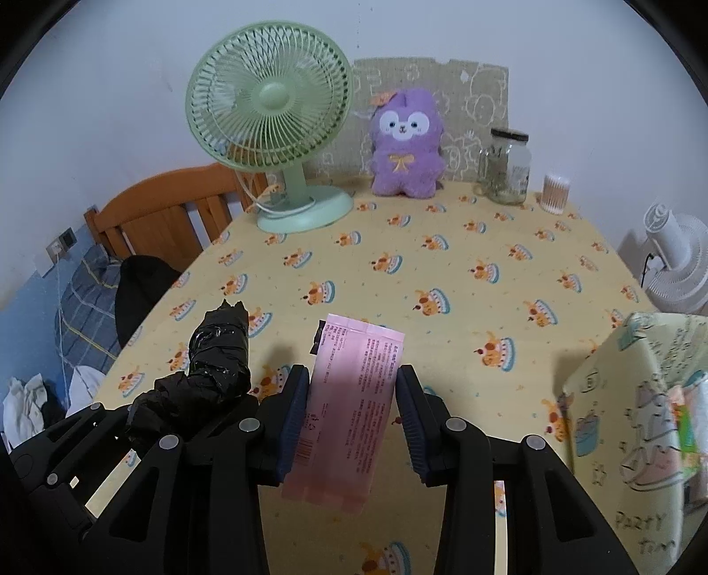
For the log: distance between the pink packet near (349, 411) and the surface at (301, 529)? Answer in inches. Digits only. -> 4.0
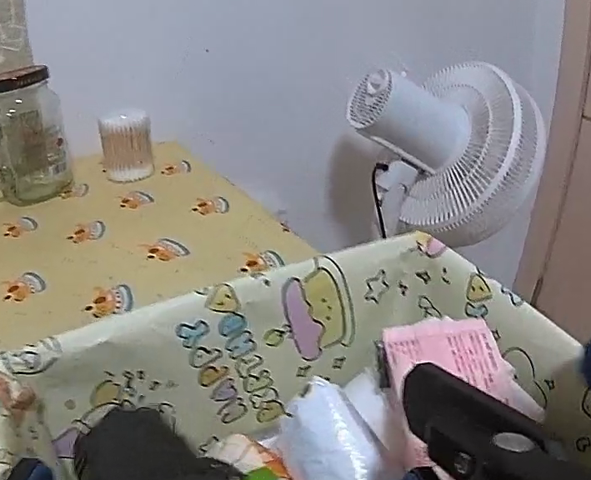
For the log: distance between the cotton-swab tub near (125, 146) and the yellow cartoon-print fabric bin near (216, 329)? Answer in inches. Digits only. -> 15.7
